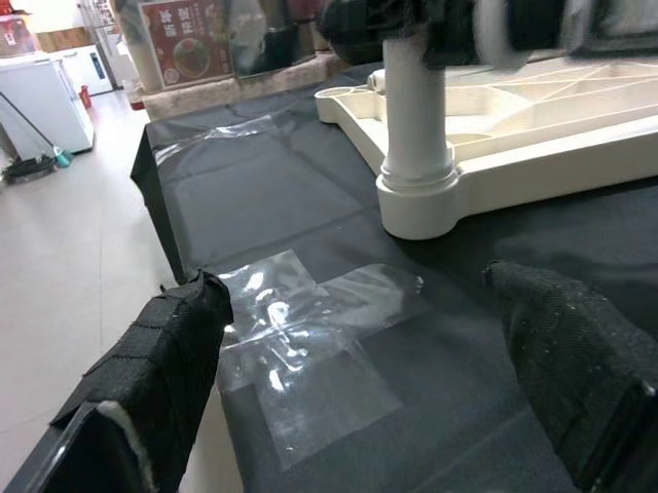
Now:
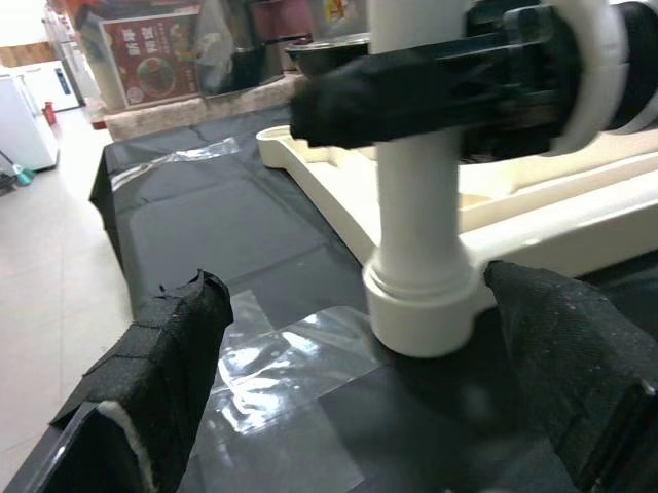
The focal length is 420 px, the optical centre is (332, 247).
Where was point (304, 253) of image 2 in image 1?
[342, 218]
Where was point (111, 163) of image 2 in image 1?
[153, 140]
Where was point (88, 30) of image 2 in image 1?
[128, 12]
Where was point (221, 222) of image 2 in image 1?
[261, 191]
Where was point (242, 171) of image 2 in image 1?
[281, 145]
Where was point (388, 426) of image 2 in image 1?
[423, 364]
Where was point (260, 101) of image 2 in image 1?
[292, 81]
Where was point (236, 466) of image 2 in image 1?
[288, 393]
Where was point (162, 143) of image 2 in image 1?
[201, 120]
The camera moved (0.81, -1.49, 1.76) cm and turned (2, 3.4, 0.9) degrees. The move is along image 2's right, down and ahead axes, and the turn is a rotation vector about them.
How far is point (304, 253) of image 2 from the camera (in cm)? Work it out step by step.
Match in image 1: (342, 218)
Lens distortion: small
Without the rotation = (342, 218) rotated by (-2, -3.4, -0.9) degrees = (317, 233)
Parallax in y = 233 - 253 = -20 px
Pixels from centre = 233 - 247 = -14 px
Depth = (focal length · move down - pixels from centre · move ahead) / parallax = (420 · (-1.49) - (-14) · 1.76) / (-20) = (-625.8 - (-24.64)) / (-20) = -601.16 / (-20) = 30.1 cm
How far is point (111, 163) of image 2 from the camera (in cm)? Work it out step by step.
Match in image 1: (153, 140)
Lens distortion: small
Without the rotation = (153, 140) rotated by (-2, -3.4, -0.9) degrees = (123, 156)
Parallax in x = 123 - 111 = 12 px
Pixels from centre = 123 - 332 = -209 px
Depth = (focal length · move right - pixels from centre · move ahead) / parallax = (420 · 0.81 - (-209) · 1.76) / 12 = (340.2 - (-367.84)) / 12 = 708.04 / 12 = 59.0 cm
